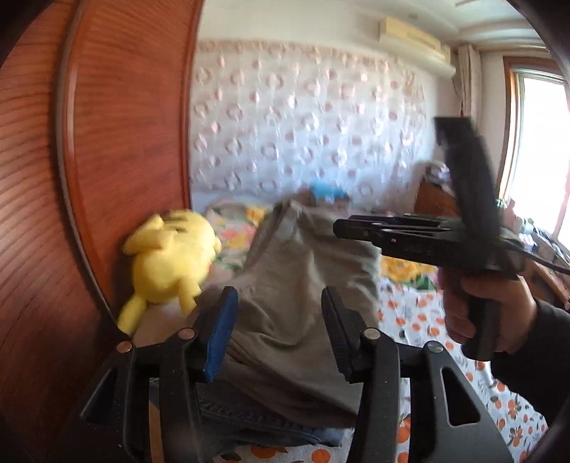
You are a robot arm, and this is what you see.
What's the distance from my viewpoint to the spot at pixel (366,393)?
About 4.9 cm.
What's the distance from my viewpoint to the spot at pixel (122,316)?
About 46.6 cm.
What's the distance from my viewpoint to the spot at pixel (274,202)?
About 209.0 cm.
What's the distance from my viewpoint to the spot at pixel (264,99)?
About 162.7 cm.
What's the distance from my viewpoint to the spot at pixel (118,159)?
About 48.3 cm.
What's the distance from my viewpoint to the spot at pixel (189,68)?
About 74.2 cm.
